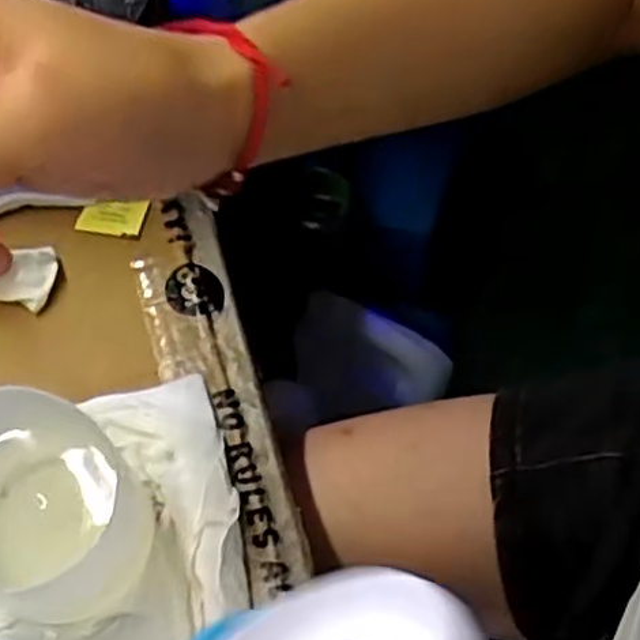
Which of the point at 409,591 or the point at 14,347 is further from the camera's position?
the point at 14,347

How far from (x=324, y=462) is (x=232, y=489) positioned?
89mm

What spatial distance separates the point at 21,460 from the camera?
1.435 ft

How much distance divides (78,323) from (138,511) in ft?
0.417

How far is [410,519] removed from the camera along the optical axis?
50.0 centimetres

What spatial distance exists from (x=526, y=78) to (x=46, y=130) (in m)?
0.216

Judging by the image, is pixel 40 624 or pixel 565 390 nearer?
pixel 40 624

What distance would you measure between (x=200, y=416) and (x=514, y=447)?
0.606 ft

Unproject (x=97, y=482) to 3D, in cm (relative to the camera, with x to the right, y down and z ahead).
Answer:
(-11.5, 8.4, 43.7)

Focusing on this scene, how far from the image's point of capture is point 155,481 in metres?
0.448

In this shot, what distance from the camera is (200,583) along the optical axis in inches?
16.27

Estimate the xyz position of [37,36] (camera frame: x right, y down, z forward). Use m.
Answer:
(-0.072, -0.071, 0.234)

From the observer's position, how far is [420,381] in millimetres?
1030

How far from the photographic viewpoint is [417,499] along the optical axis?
0.502m

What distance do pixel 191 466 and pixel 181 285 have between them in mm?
115

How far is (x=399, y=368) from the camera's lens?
39.67 inches

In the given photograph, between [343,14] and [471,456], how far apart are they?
11.40 inches

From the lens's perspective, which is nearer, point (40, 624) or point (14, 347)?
point (40, 624)

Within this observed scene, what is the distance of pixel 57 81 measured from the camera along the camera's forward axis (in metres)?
0.225

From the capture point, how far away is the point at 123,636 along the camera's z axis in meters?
0.410

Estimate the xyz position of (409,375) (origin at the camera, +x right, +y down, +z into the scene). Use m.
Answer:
(0.103, 0.067, 1.019)

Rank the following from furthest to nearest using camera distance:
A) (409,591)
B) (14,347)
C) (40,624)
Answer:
1. (14,347)
2. (40,624)
3. (409,591)

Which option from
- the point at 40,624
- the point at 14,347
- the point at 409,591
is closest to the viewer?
the point at 409,591
